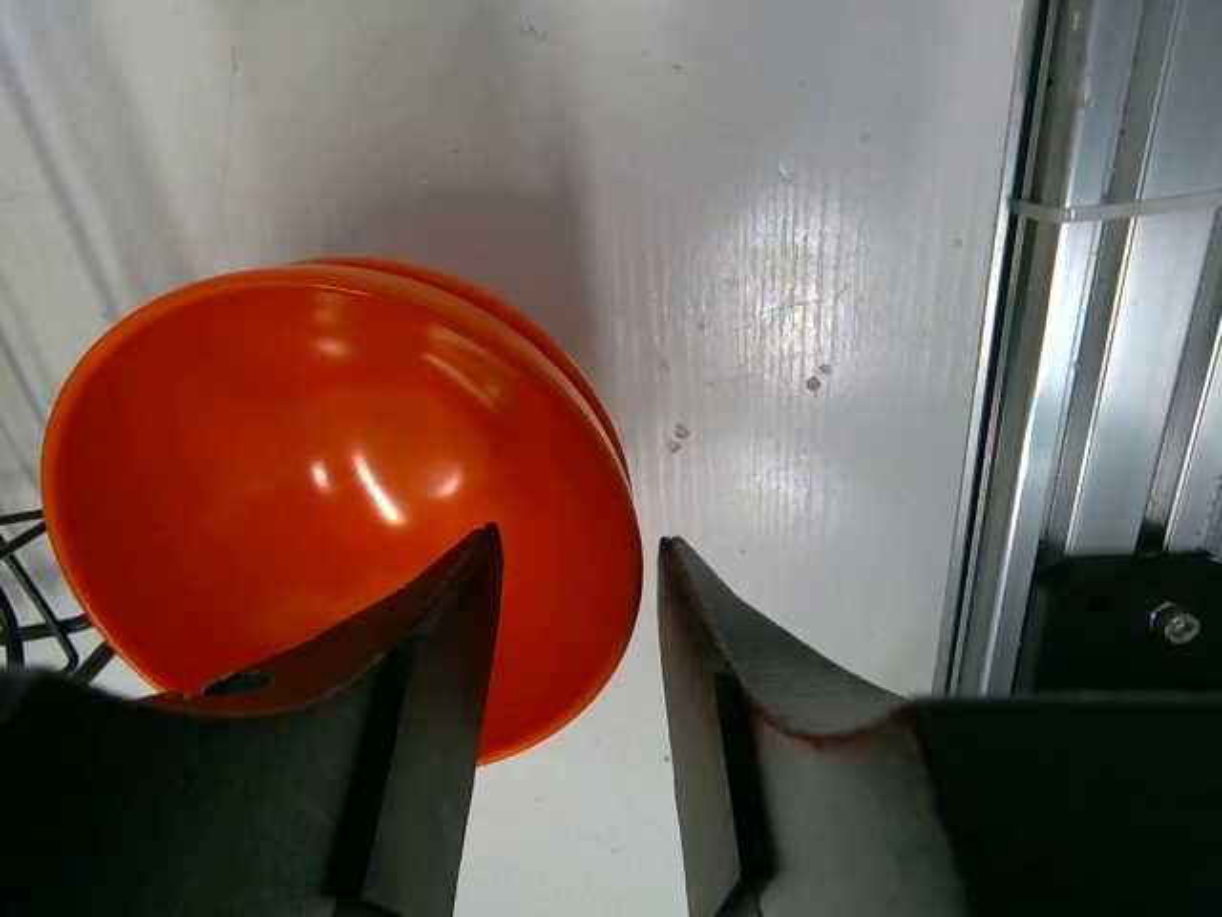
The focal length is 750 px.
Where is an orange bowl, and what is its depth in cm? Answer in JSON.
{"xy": [277, 440], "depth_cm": 17.9}
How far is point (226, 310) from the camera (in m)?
0.155
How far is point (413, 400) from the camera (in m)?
0.179
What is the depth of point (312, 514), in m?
0.184
